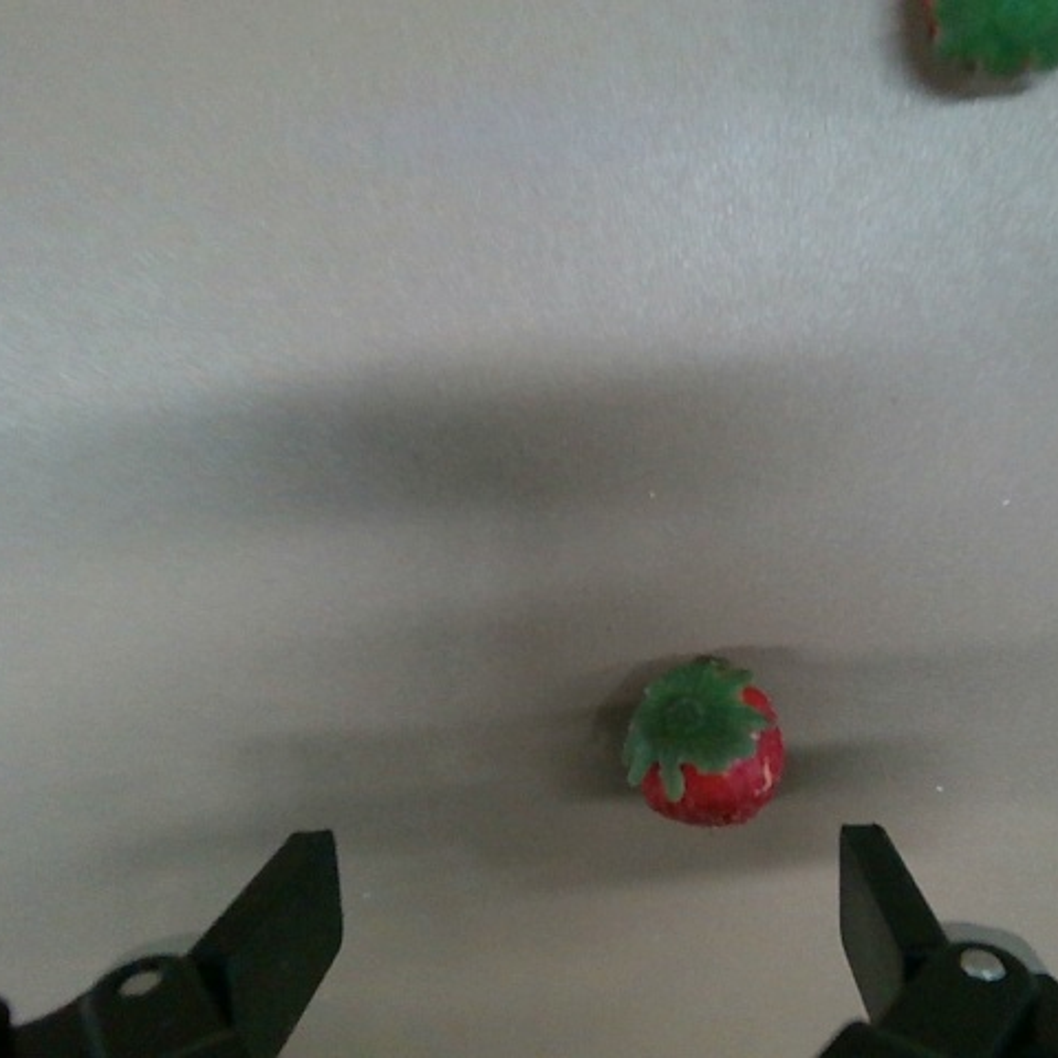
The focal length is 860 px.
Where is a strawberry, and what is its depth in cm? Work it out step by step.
Location: (702, 750)
Edge pixels: (674, 818), (741, 671)
Apparent span = √((741 − 674)² + (818 − 671)²) = 162 px
Actual span ≈ 3.1 cm
Depth = focal length × actual span / apparent span = 860 × 3.1 / 162 = 16.5 cm
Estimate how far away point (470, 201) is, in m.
0.160
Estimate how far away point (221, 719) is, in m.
0.189
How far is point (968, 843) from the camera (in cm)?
18.7
